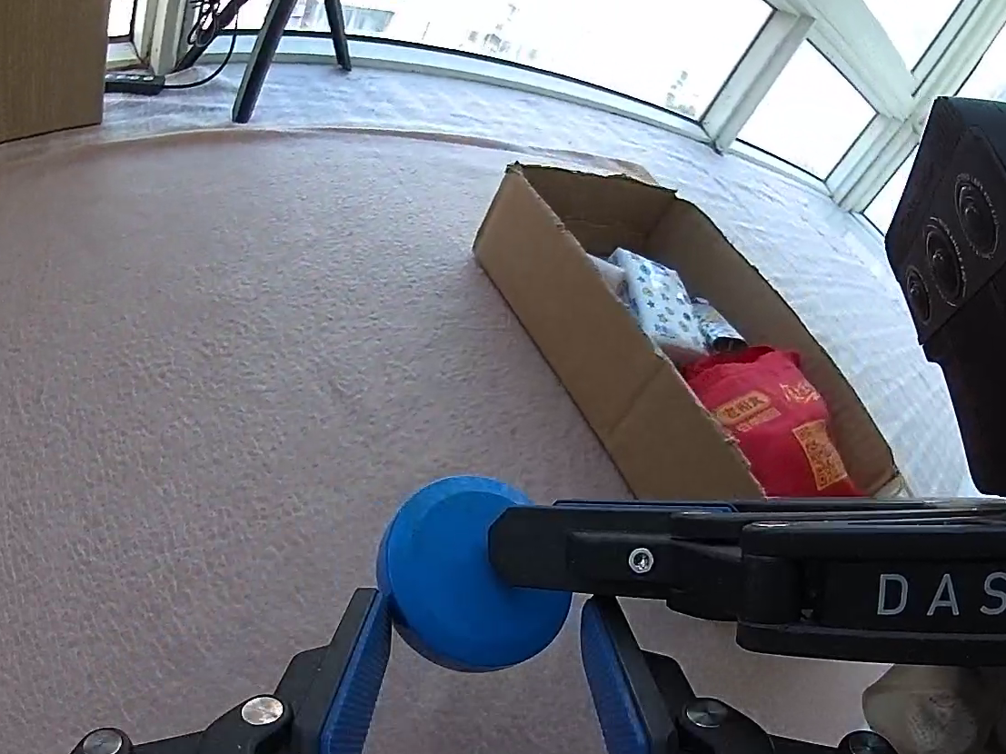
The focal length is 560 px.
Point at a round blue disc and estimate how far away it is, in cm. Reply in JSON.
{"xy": [456, 613], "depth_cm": 12.1}
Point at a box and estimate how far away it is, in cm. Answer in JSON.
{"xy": [547, 220], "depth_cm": 26.5}
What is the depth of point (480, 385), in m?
0.269
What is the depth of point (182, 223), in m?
0.258
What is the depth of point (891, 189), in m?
1.160
